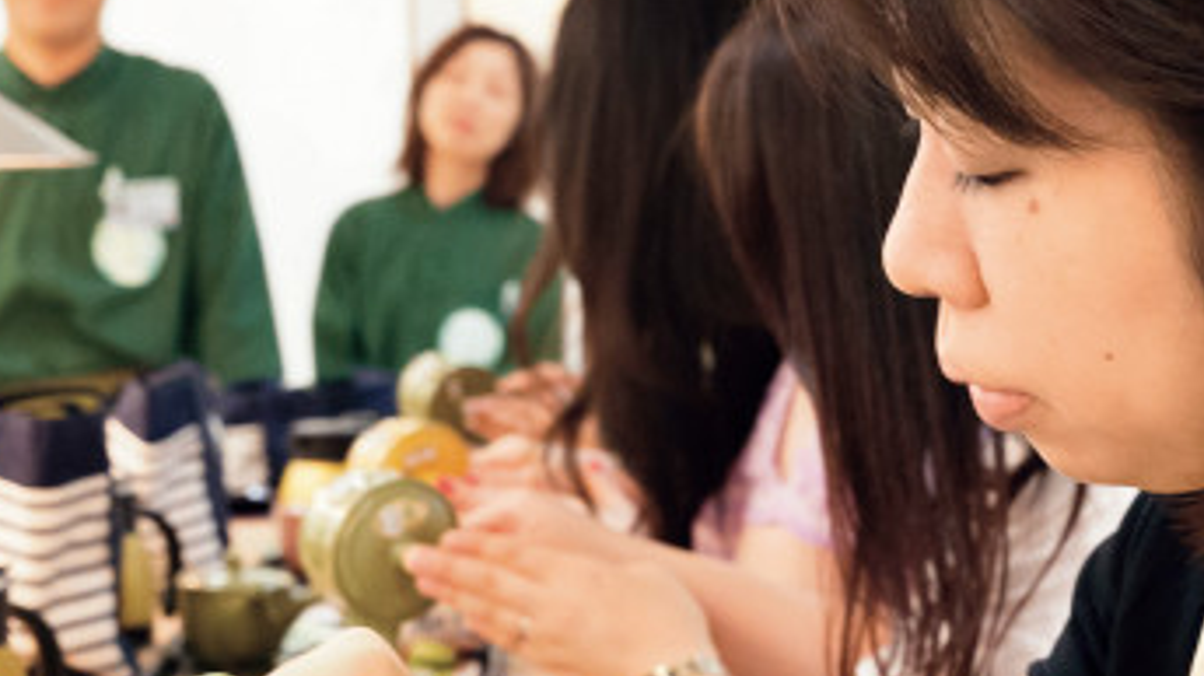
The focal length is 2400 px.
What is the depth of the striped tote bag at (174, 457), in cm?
291.2
